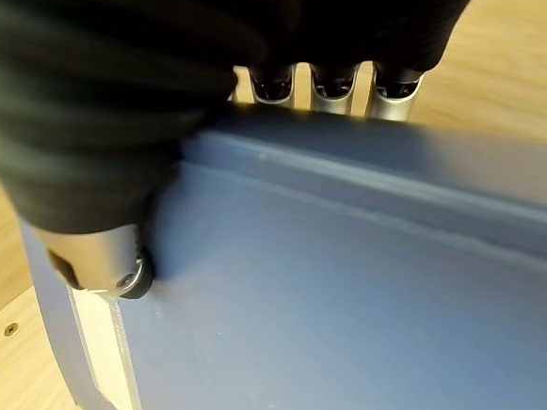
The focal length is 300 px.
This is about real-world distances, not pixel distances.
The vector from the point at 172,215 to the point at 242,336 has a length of 3.6 cm.
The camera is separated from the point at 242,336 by 7.7 cm.
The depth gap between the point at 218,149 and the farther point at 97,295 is 3.9 cm.
